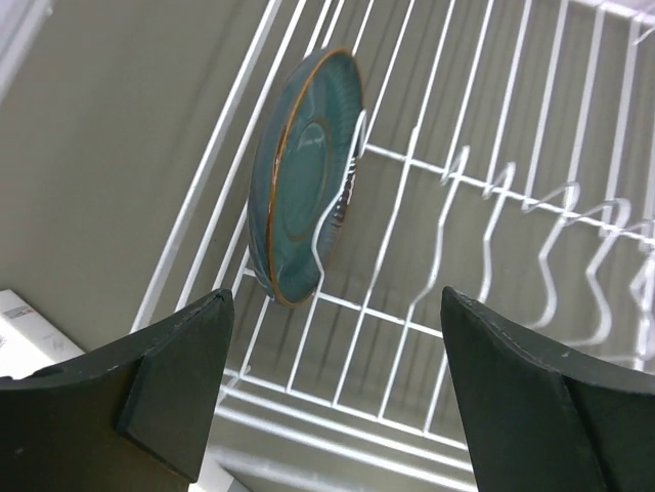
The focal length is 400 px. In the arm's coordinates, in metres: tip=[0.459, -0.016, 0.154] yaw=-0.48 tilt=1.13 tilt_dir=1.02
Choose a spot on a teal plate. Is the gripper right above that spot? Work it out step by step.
Teal plate: at (301, 159)
Going straight down, the gripper lands at: (312, 322)
Error right in the picture ≈ -0.012 m
Error up in the picture ≈ 0.076 m
Picture right, in the arm's axes = (cos(yaw), sin(yaw)) = (cos(-0.48), sin(-0.48)) = (0.887, -0.462)
Picture up, in the arm's axes = (-sin(yaw), cos(yaw)) = (0.462, 0.887)
Move = error right × picture right + error up × picture up = -0.012 × (0.887, -0.462) + 0.076 × (0.462, 0.887) = (0.024, 0.073) m
Goal = tip + move = (0.459, -0.016) + (0.024, 0.073) = (0.483, 0.057) m
Length of the move = √(0.024² + 0.073²) = 0.077 m
Lined up (within 0.02 m)? 0.077 ≥ 0.02, so no
